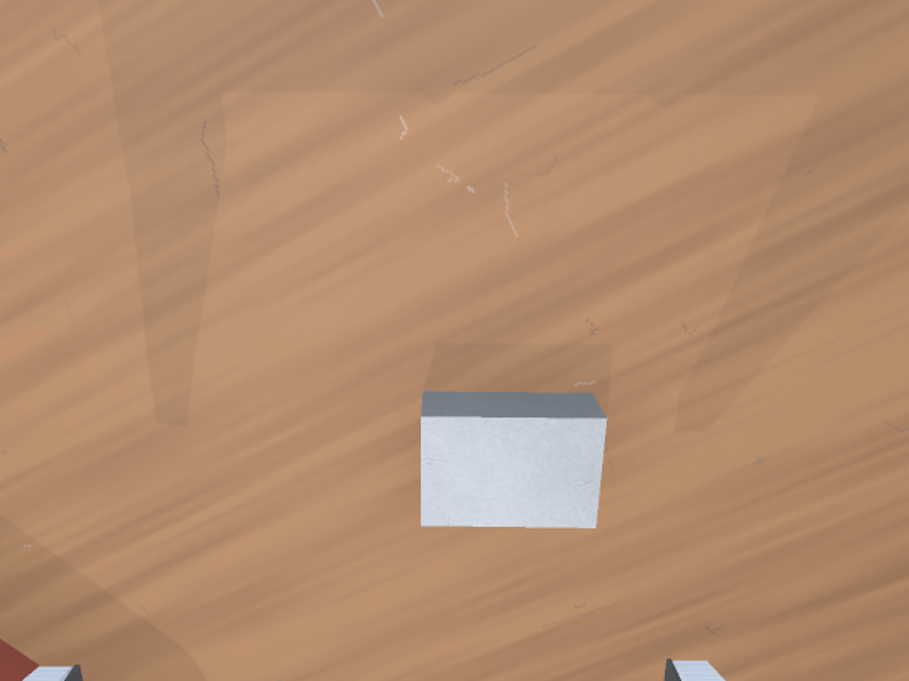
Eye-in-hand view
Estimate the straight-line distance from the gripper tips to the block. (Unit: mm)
The gap between the jaw tips and the block is about 44 mm.

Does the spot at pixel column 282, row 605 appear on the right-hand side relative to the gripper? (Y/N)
N.

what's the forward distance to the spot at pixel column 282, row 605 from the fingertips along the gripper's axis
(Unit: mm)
The axial distance from the jaws to the spot at pixel column 282, row 605 is 39 mm.

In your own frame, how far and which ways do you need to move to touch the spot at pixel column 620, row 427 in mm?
Reaching the spot at pixel column 620, row 427 means the fingers travel 48 mm right, 29 mm up and 36 mm forward.

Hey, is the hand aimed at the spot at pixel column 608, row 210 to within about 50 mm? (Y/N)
N.

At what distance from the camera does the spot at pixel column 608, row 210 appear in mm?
The spot at pixel column 608, row 210 is at a depth of 121 mm.

